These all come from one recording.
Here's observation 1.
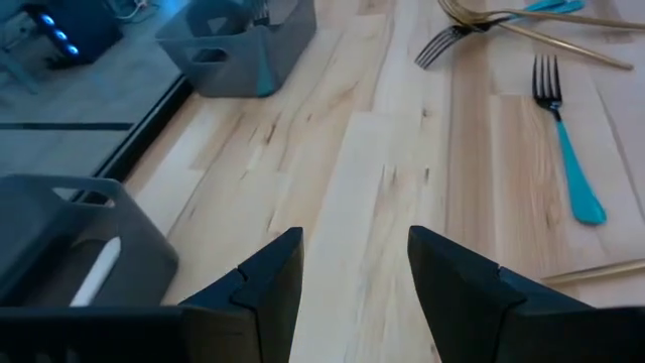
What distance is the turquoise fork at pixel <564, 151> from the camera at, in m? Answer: 0.253 meters.
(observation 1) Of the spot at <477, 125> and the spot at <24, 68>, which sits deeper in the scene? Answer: The spot at <24, 68>.
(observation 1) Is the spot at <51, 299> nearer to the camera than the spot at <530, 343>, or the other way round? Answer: The spot at <530, 343>.
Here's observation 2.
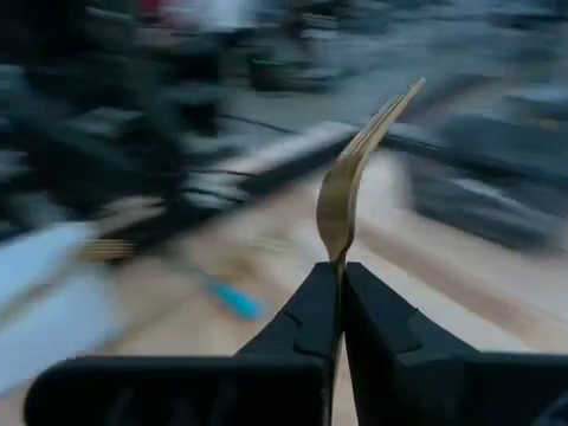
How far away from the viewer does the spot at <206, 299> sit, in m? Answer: 0.412 meters.
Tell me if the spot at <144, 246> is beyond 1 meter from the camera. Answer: No.
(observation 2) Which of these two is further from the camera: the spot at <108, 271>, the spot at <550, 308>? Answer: The spot at <108, 271>.
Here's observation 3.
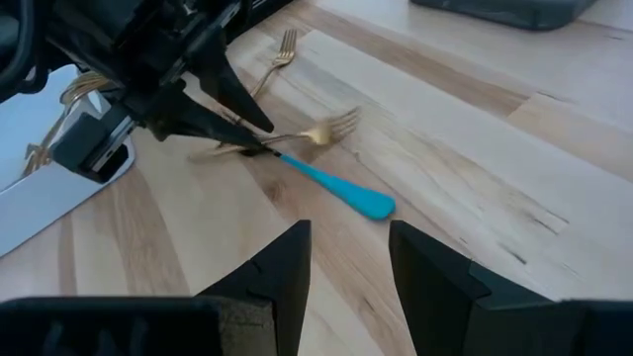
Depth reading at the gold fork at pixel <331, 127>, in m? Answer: 0.294 meters.
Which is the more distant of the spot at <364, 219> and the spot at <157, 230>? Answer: The spot at <157, 230>.
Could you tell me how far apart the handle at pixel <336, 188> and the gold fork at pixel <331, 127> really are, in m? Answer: 0.070 meters.
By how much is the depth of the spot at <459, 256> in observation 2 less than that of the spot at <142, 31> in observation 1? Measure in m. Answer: 2.453 meters.
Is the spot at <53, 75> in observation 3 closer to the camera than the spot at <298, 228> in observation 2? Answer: Yes.
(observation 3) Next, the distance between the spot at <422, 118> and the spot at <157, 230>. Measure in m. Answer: 0.249 meters.
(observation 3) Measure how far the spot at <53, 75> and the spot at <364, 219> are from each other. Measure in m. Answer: 0.394 meters.
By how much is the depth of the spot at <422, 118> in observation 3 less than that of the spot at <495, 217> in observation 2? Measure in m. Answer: 0.101 meters.
